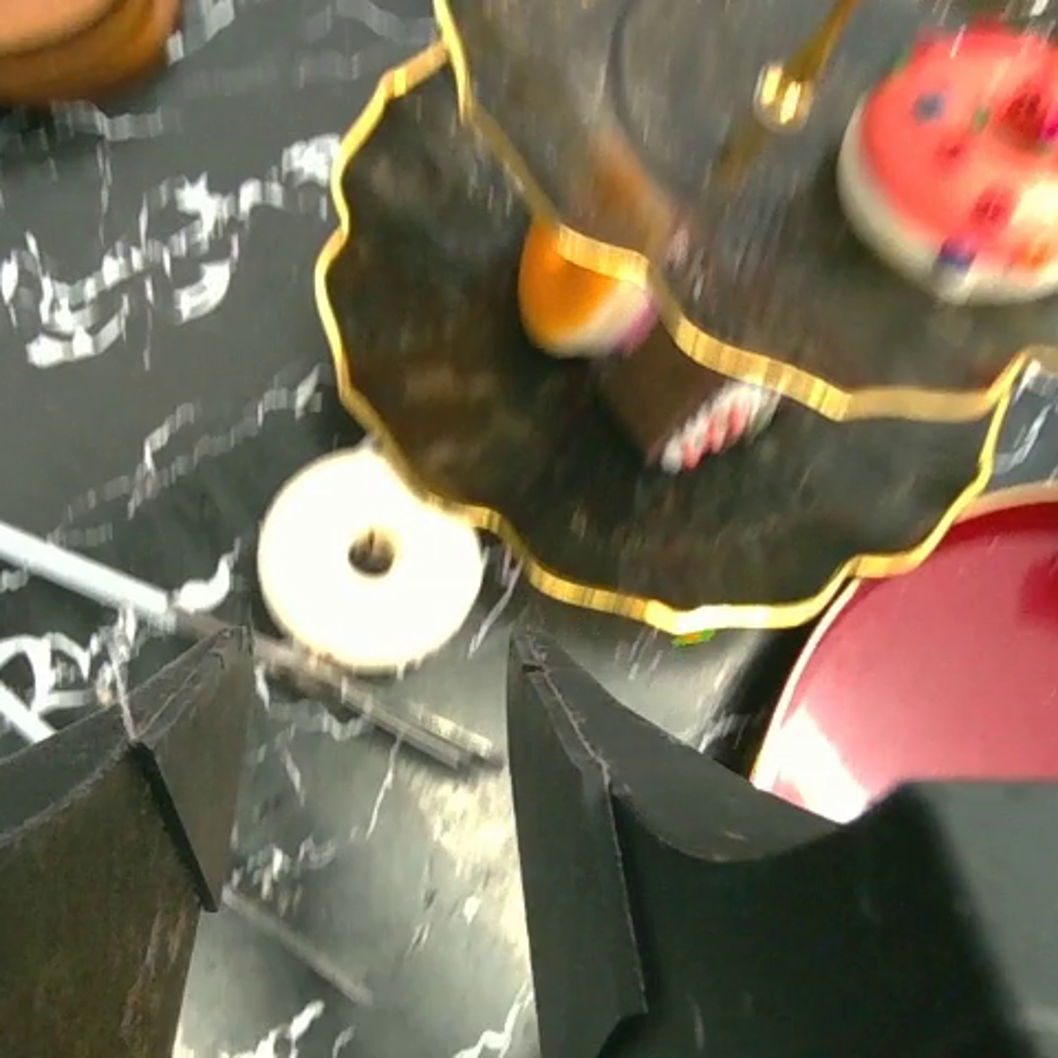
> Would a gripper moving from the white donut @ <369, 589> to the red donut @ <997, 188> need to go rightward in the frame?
Yes.
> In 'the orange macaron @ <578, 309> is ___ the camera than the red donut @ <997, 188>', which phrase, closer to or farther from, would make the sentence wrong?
Closer to.
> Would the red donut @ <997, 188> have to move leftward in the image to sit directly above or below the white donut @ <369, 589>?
Yes.
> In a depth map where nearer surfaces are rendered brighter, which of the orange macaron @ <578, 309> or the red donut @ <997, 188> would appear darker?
The orange macaron.
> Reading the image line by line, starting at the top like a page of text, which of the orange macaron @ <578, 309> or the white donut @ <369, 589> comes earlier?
The orange macaron.
